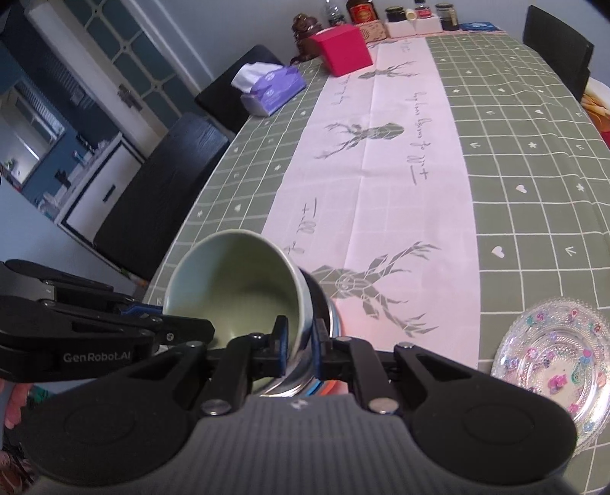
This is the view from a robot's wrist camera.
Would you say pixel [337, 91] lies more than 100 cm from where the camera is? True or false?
false
